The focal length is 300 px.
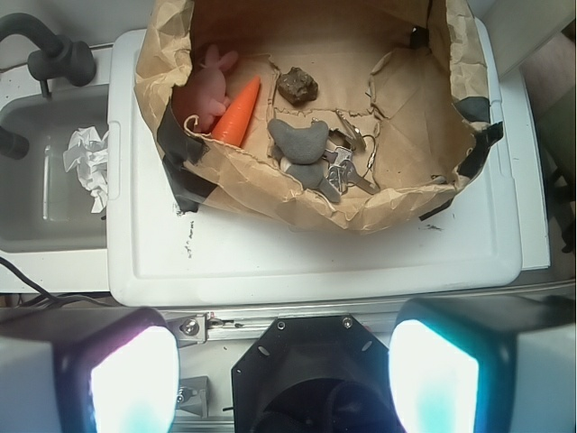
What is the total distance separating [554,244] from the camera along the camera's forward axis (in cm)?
29.5

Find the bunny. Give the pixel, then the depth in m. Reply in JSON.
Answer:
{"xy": [208, 94], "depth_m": 0.276}

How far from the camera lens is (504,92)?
0.300 m

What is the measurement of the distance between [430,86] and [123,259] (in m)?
0.354

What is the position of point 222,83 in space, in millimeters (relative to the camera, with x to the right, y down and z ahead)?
(-51, -133, 284)

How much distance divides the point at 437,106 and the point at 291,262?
0.213 metres

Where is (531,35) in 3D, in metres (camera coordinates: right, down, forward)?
(0.230, -0.166, 0.233)

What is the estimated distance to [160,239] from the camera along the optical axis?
0.296m

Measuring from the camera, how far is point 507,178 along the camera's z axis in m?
0.288

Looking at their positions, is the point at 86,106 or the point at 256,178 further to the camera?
the point at 86,106

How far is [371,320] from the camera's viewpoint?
0.282m

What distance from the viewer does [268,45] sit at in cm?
30.7

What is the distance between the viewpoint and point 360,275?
285mm

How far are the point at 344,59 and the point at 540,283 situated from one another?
1.022ft

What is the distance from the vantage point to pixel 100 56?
0.328m

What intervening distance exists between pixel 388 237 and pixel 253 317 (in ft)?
0.497

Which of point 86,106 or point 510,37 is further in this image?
point 86,106

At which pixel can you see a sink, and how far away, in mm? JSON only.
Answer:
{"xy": [36, 180], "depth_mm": 322}

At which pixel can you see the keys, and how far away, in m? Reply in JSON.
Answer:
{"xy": [346, 165], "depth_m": 0.293}

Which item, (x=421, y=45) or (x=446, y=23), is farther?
(x=421, y=45)
